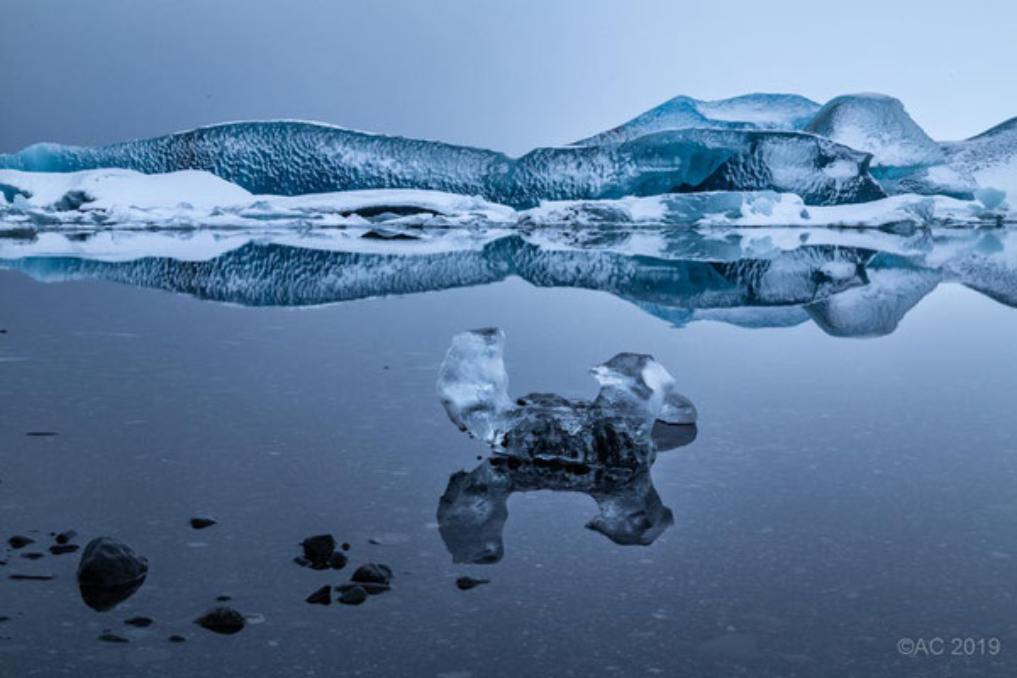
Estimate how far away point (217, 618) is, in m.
1.513
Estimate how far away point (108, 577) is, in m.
1.670
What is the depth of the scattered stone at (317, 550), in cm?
180.4
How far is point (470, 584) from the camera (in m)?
1.681
